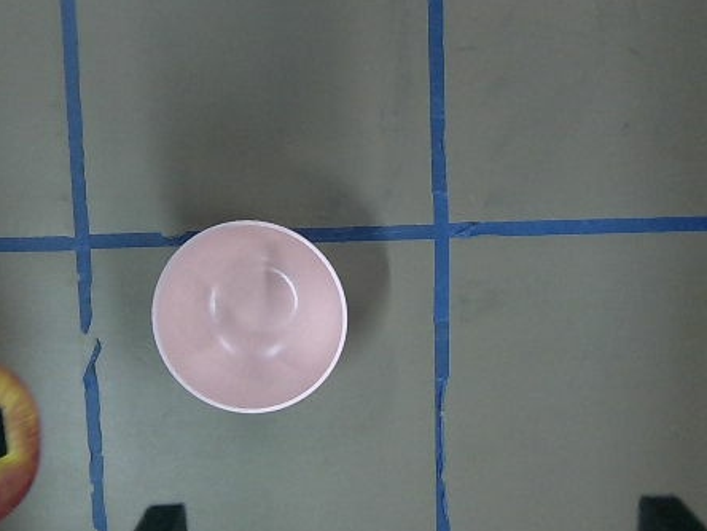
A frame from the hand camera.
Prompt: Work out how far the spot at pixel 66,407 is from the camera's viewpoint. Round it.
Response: 20 inches.

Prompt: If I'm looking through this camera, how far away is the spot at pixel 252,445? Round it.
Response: 20 inches.

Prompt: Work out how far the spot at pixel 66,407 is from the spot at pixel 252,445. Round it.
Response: 5 inches.

